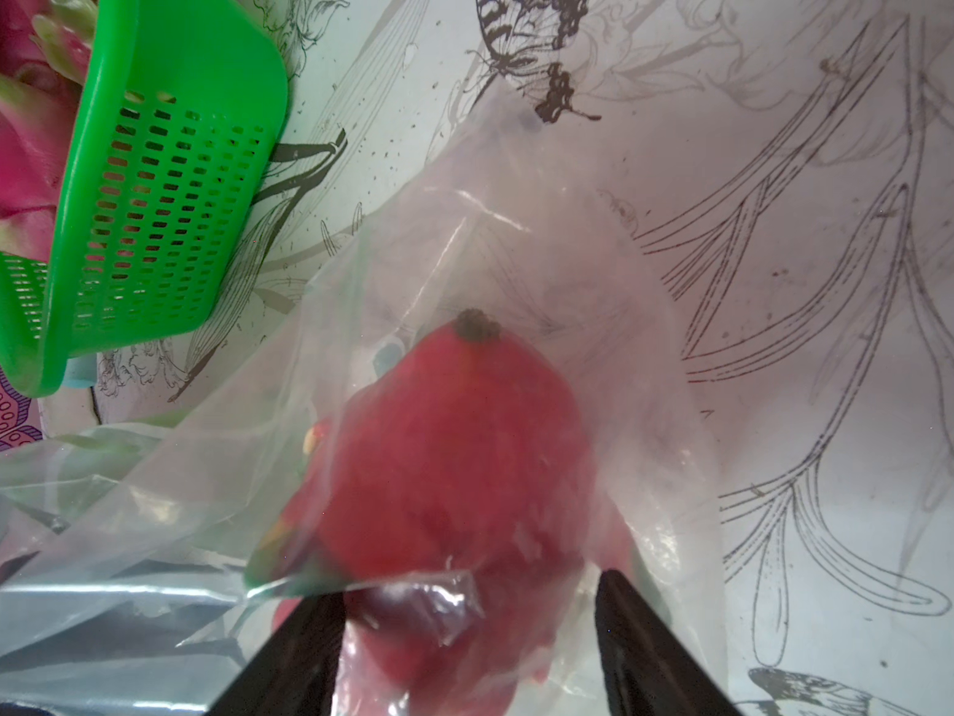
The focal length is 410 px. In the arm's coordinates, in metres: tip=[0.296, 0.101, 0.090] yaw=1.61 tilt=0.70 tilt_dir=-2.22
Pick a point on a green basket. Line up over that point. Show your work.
Green basket: pixel (144, 190)
Spot straight below the gripper: (584, 492)
Error right in the picture: about -0.197 m
Error up in the picture: about 0.122 m
Picture right, in the arm's axes = (cos(yaw), sin(yaw)) = (cos(1.61), sin(1.61)) = (-0.039, 0.999)
Picture up, in the arm's axes = (-sin(yaw), cos(yaw)) = (-0.999, -0.039)
Move = error right * picture right + error up * picture up = -0.197 * (-0.039, 0.999) + 0.122 * (-0.999, -0.039) = (-0.114, -0.202) m
New position = tip + move = (0.296, 0.101) + (-0.114, -0.202) = (0.182, -0.101) m
Length of the move = sqrt((-0.114)^2 + (-0.202)^2) = 0.232 m
Lined up before the move (within 0.02 m)? 0.232 >= 0.02, so no
